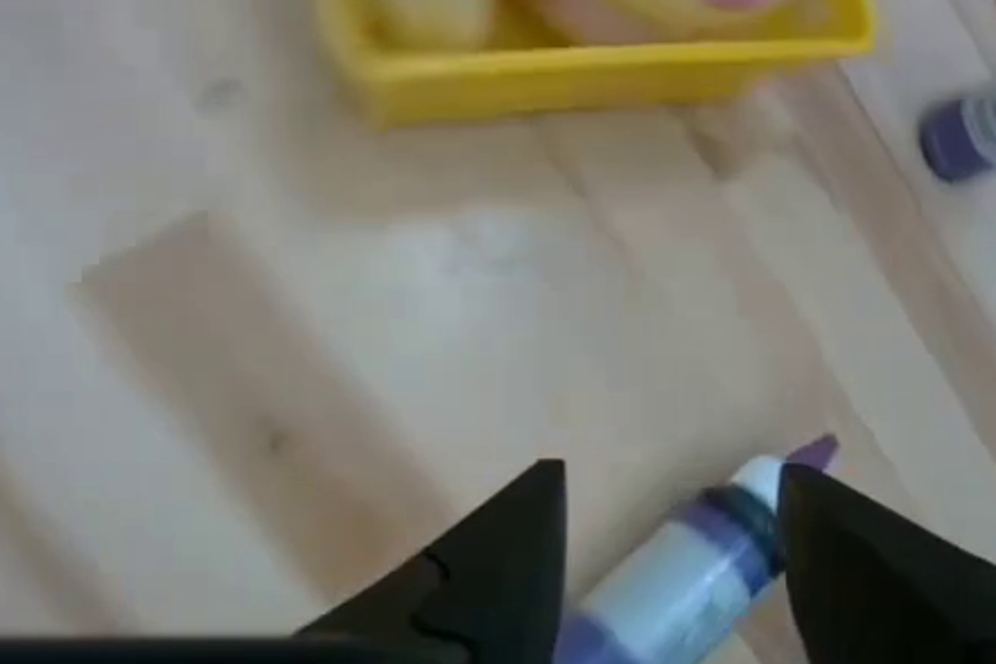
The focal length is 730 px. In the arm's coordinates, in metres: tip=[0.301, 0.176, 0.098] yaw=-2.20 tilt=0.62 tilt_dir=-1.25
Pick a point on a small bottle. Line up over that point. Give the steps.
Small bottle: pixel (658, 613)
Where the gripper would land: (493, 476)
Offset right in the picture ~ 0.037 m
Offset up in the picture ~ -0.035 m
Picture right, in the arm's axes = (cos(yaw), sin(yaw)) = (cos(-2.20), sin(-2.20)) = (-0.589, -0.808)
Picture up, in the arm's axes = (-sin(yaw), cos(yaw)) = (0.808, -0.589)
Move = offset right * picture right + offset up * picture up = 0.037 * (-0.589, -0.808) + (-0.035) * (0.808, -0.589) = (-0.050, -0.009) m
Goal = tip + move = (0.301, 0.176) + (-0.050, -0.009) = (0.251, 0.167) m
Distance to move = sqrt((-0.050)**2 + (-0.009)**2) = 0.051 m
Lined up already (within 0.02 m)? 0.051 >= 0.02, so no
